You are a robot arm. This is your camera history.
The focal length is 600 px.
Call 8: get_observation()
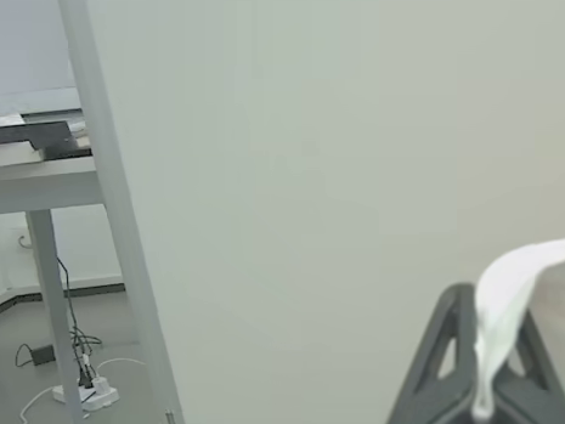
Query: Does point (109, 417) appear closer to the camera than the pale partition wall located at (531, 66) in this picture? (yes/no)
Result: no
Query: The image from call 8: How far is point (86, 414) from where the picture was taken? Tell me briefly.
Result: Point (86, 414) is at a depth of 189.7 cm.
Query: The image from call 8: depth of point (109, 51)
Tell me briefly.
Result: Point (109, 51) has a depth from the camera of 66.3 cm.
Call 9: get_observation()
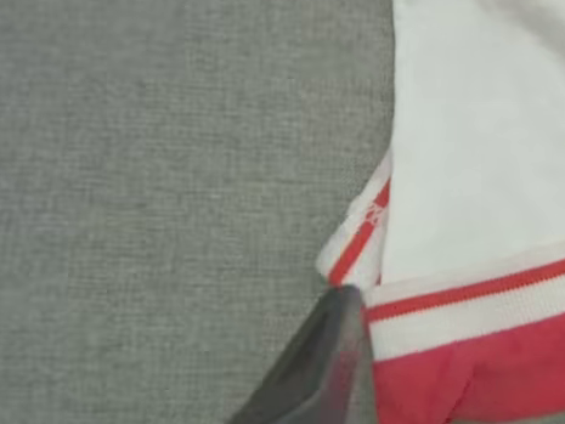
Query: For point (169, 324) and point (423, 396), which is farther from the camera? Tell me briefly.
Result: Between point (169, 324) and point (423, 396), the more distant from the lens is point (169, 324).
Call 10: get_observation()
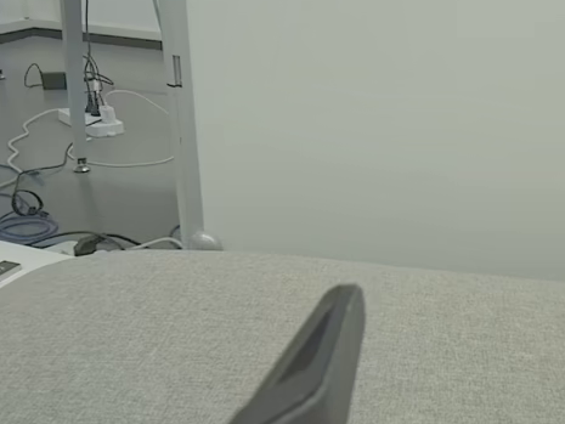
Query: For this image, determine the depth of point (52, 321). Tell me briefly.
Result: The distance from the camera to point (52, 321) is 42.6 cm.
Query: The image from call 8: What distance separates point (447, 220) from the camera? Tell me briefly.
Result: Point (447, 220) appears at a camera distance of 62.3 cm.
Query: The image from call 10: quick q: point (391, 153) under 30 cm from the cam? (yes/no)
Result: no
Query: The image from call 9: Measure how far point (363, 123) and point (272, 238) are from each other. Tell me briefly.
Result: From point (363, 123) to point (272, 238) it is 4.2 cm.
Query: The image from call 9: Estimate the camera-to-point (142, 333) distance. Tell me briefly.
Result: The camera sees point (142, 333) at a depth of 15.5 cm.
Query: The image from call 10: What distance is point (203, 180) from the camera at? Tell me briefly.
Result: Point (203, 180) has a depth from the camera of 76.6 cm.
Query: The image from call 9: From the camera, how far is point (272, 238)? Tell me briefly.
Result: The distance between the lens and point (272, 238) is 16.0 cm.
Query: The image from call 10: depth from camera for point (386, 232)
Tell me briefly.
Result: The depth of point (386, 232) is 71.9 cm.
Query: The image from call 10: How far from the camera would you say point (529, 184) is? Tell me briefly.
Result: From where the picture was taken, point (529, 184) is about 64.0 cm away.
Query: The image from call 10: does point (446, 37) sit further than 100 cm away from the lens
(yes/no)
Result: no
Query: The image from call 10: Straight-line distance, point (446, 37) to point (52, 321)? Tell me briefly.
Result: Point (446, 37) and point (52, 321) sit about 43.8 cm from each other.
